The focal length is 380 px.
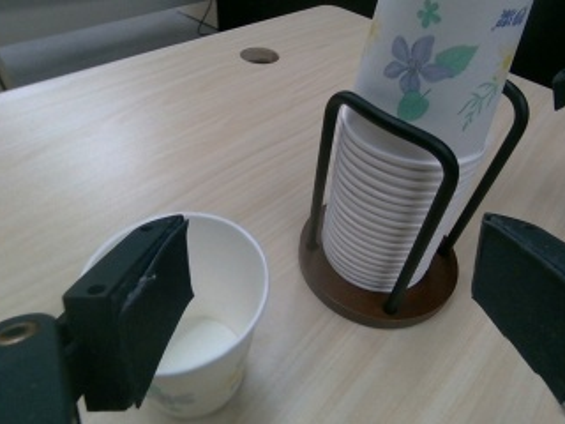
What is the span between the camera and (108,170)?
31.0 cm

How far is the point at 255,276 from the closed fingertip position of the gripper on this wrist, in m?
0.065

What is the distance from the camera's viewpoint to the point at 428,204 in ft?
0.593

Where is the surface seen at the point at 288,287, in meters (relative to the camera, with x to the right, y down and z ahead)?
(0.004, 0.048, 0.247)

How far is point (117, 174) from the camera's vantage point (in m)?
0.308

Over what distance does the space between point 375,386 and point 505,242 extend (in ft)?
0.503

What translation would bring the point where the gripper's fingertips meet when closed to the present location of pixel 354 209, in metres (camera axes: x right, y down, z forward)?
(0.024, -0.009, 0.089)

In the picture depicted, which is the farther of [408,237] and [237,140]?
[237,140]

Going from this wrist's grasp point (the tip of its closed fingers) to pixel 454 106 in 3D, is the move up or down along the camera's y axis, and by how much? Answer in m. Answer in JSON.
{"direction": "up", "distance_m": 0.049}

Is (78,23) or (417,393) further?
(78,23)

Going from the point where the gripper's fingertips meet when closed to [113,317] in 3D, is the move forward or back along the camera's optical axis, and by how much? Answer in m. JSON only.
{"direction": "back", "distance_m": 0.049}

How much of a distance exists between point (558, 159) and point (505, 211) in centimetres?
12.4

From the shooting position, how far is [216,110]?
384 mm

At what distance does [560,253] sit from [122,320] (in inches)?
3.20

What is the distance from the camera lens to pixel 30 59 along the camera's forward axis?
1.569 m

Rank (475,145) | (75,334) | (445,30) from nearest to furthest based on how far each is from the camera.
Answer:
(75,334) → (445,30) → (475,145)

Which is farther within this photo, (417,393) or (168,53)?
(168,53)

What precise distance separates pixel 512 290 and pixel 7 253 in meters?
0.282

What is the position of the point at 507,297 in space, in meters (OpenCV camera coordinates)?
(0.049, 0.019, 0.081)

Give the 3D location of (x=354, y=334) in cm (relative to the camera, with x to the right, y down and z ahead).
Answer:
(4.3, 7.3, 22.6)

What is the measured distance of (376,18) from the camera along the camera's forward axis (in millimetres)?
153

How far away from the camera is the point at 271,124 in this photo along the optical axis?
37.6 centimetres

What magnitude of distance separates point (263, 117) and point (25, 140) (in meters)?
0.208

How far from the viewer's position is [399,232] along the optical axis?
19.5 cm

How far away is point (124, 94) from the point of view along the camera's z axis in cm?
39.3

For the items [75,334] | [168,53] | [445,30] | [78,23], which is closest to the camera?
[75,334]

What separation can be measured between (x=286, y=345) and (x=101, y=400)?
160 millimetres
